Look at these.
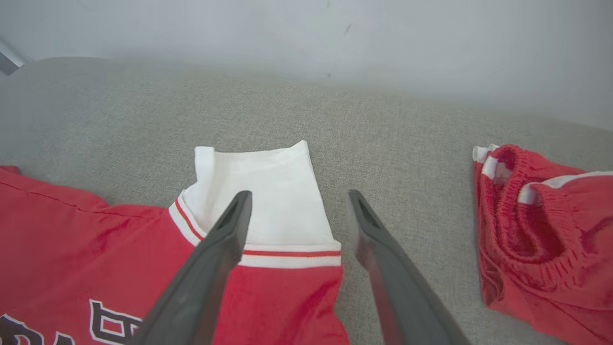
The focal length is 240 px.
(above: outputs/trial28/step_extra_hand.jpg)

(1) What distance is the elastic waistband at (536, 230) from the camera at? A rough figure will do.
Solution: 17 centimeters.
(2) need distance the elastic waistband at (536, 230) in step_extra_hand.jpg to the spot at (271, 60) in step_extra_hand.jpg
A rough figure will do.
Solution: 45 centimeters.
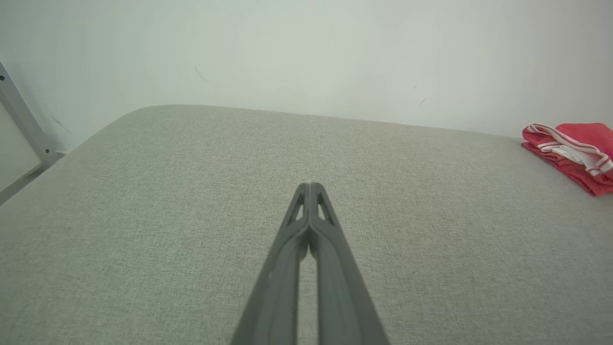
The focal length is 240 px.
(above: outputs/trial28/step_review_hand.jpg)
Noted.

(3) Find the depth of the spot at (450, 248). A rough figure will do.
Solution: 22 centimeters.
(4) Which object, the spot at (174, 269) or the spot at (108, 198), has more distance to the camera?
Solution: The spot at (108, 198).
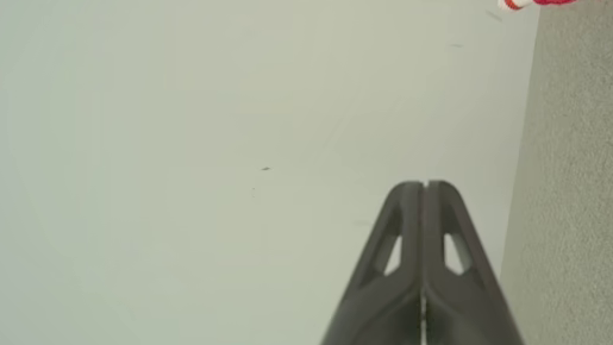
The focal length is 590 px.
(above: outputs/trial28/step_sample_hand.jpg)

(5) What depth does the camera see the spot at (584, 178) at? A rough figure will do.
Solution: 27 centimeters.
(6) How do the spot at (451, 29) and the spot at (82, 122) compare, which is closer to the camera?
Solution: The spot at (451, 29).
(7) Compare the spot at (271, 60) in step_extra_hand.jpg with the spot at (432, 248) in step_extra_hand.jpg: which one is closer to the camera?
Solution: The spot at (432, 248) in step_extra_hand.jpg.
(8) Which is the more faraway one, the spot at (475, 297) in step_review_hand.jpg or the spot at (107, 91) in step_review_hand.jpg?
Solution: The spot at (107, 91) in step_review_hand.jpg.
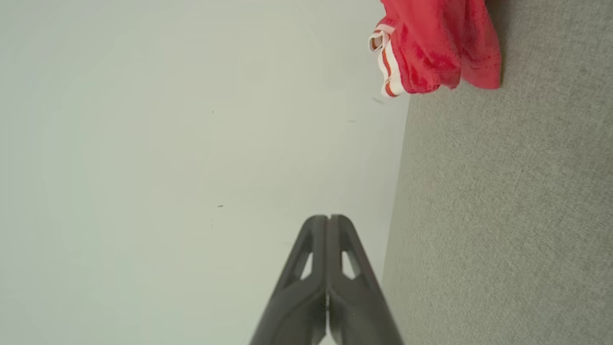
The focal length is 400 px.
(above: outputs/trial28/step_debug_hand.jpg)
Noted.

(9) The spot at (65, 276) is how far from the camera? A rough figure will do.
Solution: 69 centimeters.
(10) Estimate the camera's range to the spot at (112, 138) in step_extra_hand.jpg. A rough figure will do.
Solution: 27 centimeters.
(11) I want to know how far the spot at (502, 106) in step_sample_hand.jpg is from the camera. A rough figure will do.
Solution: 60 centimeters.
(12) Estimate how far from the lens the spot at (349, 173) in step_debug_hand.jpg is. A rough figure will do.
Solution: 63 centimeters.
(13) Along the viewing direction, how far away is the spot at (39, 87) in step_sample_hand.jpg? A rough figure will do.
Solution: 64 centimeters.
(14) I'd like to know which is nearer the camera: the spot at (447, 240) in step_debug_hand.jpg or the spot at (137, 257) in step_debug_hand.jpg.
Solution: The spot at (447, 240) in step_debug_hand.jpg.
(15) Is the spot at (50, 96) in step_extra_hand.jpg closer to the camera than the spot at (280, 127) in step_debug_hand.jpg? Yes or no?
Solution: Yes.
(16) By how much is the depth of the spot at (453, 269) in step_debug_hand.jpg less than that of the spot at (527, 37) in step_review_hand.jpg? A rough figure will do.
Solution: 24 centimeters.
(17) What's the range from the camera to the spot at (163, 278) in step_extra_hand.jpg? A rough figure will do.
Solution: 19 centimeters.
